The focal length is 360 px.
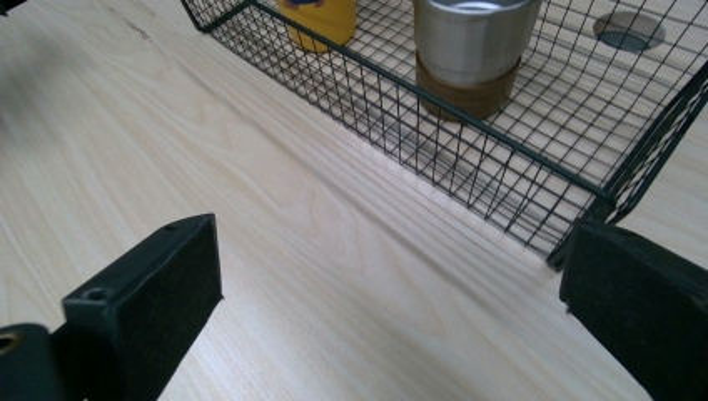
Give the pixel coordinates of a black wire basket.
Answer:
[468,142]

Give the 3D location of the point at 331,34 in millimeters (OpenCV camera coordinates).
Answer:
(-18, -137, 300)

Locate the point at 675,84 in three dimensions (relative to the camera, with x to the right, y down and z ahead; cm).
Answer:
(22.1, -7.9, 24.7)

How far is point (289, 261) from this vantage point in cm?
22.3

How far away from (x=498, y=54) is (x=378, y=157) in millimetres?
97

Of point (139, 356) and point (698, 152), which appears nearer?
point (139, 356)

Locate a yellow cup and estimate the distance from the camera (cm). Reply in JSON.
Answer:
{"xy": [323, 19], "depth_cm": 28.7}

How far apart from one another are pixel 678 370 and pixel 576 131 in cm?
21.7

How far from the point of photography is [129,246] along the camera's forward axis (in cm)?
24.4

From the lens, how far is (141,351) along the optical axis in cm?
6.1

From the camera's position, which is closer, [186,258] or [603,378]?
[186,258]

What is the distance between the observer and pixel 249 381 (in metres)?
0.192

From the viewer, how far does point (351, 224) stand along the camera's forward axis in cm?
23.0

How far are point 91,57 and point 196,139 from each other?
18.5 cm

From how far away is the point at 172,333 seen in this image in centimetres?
7.1

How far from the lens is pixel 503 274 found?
0.202 meters

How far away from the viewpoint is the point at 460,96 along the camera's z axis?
0.772 feet

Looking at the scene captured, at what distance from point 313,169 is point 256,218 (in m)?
0.051

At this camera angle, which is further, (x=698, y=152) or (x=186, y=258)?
(x=698, y=152)
